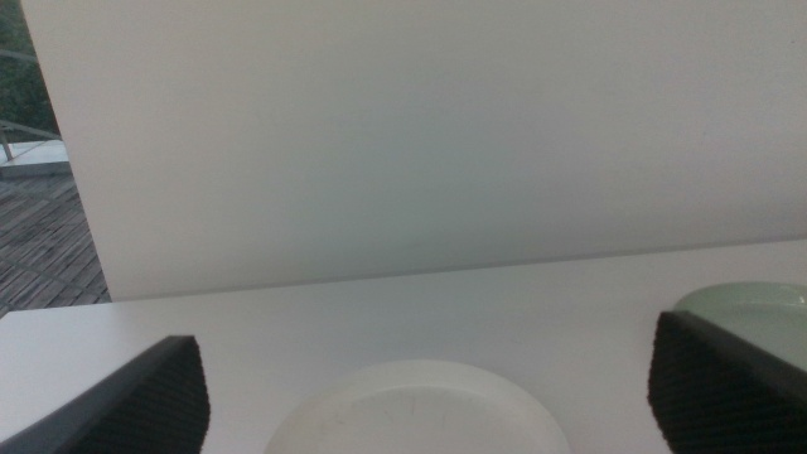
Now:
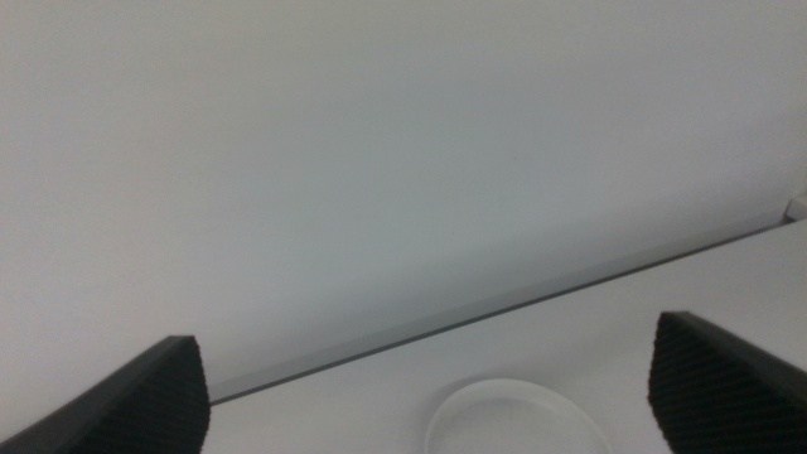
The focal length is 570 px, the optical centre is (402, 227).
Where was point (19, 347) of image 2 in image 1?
[265, 186]
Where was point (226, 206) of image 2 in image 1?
[466, 59]
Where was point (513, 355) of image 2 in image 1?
[791, 279]
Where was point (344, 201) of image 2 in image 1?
[587, 73]
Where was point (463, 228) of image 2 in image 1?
[723, 137]
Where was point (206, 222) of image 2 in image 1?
[445, 75]
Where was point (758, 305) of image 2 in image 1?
out of view
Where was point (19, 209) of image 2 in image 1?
[291, 31]
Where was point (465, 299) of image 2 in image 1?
[718, 242]
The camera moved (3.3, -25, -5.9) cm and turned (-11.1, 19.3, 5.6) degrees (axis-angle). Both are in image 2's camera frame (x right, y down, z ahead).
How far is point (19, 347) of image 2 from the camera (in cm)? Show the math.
Match in image 1: (265, 186)
Lens distortion: small
Corrected for the turn = (265, 186) rotated by (11.1, -19.3, -5.6) degrees = (14, 82)
Parallax in y = 82 - 347 = -265 px
Pixels from centre = 82 - 227 = -145 px
Depth = (focal length · move down - pixels from centre · move ahead) / parallax = (570 · (-25) - (-145) · (-5.9)) / (-265) = (-14250 - 855.5) / (-265) = -15105.5 / (-265) = 57.0 cm
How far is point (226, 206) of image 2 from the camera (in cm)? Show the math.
Match in image 1: (466, 59)
Lens distortion: small
Corrected for the turn = (466, 59) rotated by (11.1, -19.3, -5.6) degrees = (244, -73)
Parallax in y = -73 - 206 = -279 px
Pixels from centre = -73 - 227 = -300 px
Depth = (focal length · move down - pixels from centre · move ahead) / parallax = (570 · (-25) - (-300) · (-5.9)) / (-279) = (-14250 - 1770) / (-279) = -16020 / (-279) = 57.4 cm
